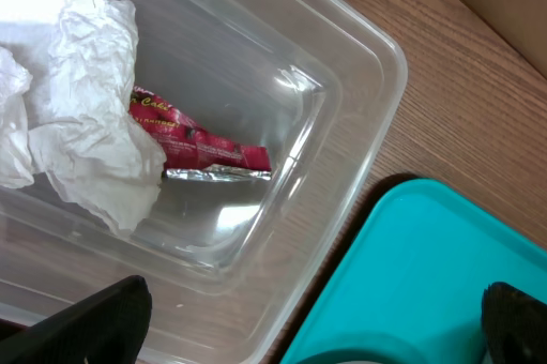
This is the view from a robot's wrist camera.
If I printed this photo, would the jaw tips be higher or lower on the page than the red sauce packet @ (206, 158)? lower
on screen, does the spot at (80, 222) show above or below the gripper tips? above
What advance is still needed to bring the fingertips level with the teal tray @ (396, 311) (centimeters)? about 15.4 cm
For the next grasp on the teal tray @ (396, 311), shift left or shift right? right
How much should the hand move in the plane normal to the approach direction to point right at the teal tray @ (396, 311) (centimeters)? right by 7.1 cm, down by 17.6 cm
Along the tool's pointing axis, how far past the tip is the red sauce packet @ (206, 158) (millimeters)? about 128 mm
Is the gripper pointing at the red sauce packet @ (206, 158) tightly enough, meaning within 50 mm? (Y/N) N
